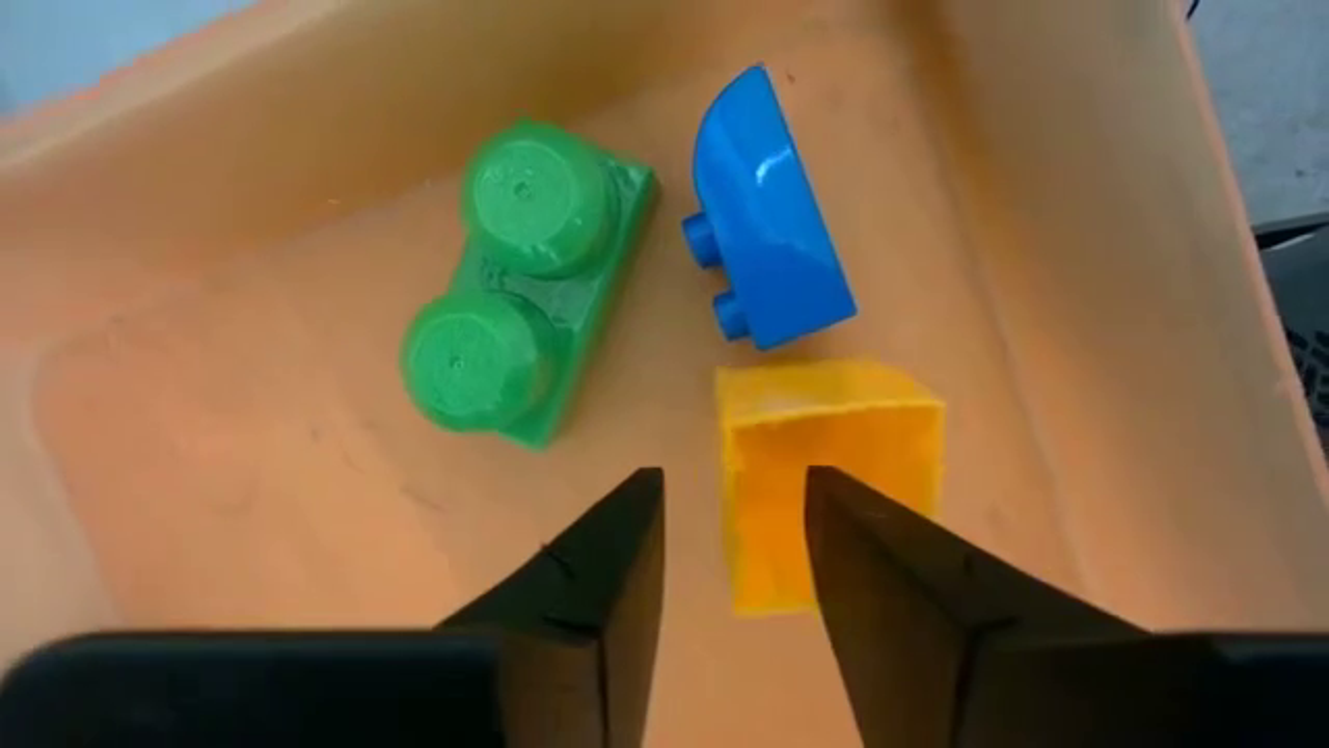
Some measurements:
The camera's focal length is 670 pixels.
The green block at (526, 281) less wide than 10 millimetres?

No.

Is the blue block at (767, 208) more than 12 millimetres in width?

Yes.

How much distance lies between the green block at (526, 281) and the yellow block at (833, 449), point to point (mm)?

About 68 millimetres.

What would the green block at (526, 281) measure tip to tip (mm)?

About 59 millimetres.

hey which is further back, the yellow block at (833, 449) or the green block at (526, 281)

The green block.

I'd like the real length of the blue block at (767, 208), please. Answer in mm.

About 45 millimetres.

